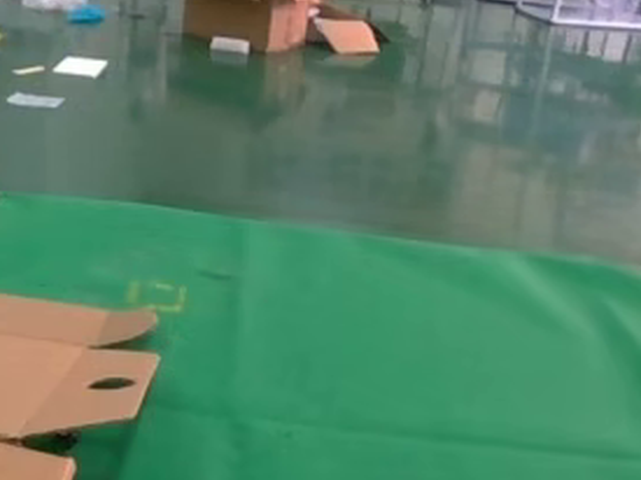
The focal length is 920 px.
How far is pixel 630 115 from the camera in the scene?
417.7cm

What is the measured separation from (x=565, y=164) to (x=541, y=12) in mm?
2224

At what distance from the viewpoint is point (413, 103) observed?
395.3cm

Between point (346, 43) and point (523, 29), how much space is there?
3.905 ft

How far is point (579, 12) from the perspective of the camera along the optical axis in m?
5.486

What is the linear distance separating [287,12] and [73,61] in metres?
1.038

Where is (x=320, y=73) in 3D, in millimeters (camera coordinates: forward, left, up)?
(4165, 8, 753)

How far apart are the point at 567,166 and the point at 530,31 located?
188.4 centimetres

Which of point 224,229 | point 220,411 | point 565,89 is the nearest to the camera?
point 220,411

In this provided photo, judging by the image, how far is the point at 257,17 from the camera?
4211mm

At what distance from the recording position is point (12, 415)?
40.4cm

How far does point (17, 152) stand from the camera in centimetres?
298.0

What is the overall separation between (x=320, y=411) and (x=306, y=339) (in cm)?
8.0

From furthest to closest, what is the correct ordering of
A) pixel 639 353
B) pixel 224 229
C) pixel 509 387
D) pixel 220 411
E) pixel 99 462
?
pixel 224 229
pixel 639 353
pixel 509 387
pixel 220 411
pixel 99 462

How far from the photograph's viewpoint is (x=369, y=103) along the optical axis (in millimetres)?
3882

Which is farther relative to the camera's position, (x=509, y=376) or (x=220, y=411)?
(x=509, y=376)

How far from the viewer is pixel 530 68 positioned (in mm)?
4603

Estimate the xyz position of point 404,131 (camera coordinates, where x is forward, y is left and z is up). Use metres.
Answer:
(3.626, -0.316, 0.422)

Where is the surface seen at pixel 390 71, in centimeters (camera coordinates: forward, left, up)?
(431.9, -31.4, 78.5)

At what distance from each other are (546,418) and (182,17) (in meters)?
4.090

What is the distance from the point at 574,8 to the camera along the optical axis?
5.572 meters

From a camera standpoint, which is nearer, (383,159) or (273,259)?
(273,259)

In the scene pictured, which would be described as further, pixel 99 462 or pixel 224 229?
pixel 224 229
